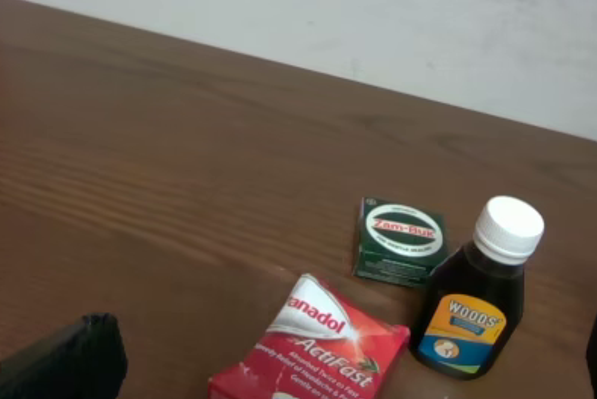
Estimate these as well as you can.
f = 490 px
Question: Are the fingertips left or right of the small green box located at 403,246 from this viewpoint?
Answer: left

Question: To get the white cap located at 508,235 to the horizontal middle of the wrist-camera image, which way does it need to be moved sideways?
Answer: left

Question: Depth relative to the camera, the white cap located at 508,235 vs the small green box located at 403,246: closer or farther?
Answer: closer

